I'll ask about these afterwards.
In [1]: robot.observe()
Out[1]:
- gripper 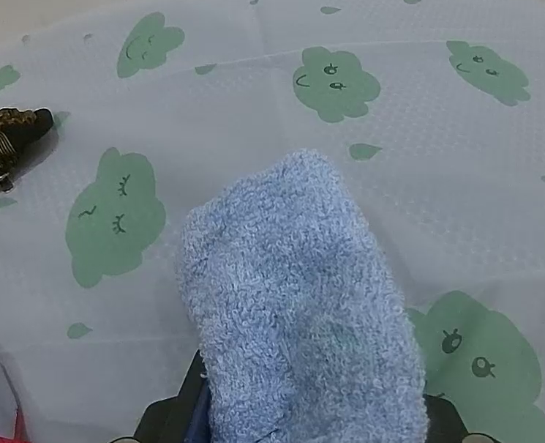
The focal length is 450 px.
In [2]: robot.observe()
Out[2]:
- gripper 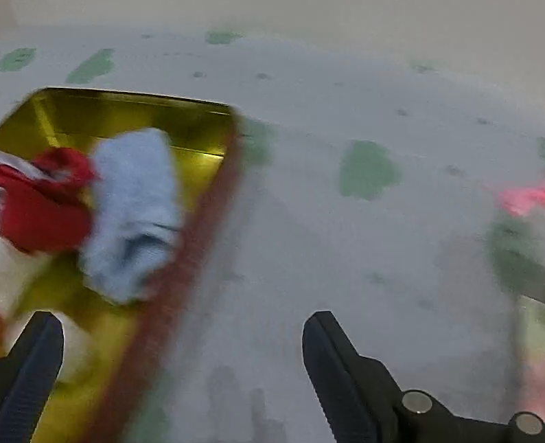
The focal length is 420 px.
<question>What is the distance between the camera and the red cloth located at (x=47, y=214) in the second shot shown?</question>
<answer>20.5 cm</answer>
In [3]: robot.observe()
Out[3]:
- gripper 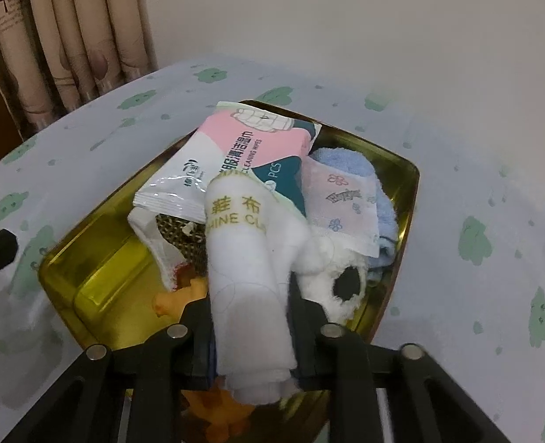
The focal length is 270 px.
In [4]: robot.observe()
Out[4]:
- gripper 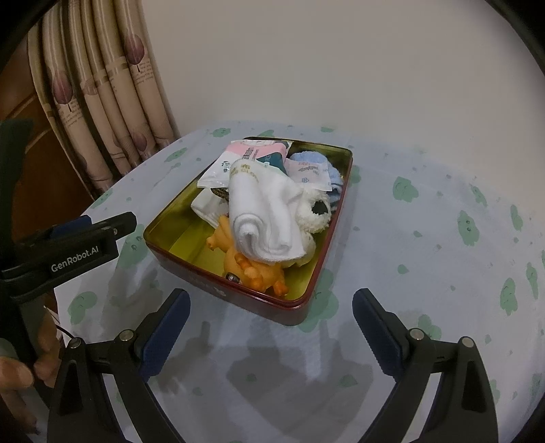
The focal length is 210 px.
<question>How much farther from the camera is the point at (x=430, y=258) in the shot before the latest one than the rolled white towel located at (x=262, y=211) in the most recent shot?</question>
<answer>6.8 cm</answer>
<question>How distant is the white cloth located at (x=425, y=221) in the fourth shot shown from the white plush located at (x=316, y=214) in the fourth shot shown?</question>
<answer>17.0 cm</answer>
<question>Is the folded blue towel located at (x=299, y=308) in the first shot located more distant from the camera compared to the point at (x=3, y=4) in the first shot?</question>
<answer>Nope</answer>
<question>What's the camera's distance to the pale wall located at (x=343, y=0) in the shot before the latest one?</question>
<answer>26.8 cm</answer>
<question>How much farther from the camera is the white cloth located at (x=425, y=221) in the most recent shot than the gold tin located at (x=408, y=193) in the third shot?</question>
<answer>3.9 cm</answer>
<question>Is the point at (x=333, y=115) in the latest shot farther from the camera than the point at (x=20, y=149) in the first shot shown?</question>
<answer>Yep</answer>
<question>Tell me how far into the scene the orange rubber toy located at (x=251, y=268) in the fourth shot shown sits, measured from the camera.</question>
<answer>15.0 cm</answer>
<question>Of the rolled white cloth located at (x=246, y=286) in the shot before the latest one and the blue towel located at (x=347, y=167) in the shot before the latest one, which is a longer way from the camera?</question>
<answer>The blue towel</answer>
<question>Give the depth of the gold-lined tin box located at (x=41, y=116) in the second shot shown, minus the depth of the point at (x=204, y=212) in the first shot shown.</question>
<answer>17.9 cm</answer>
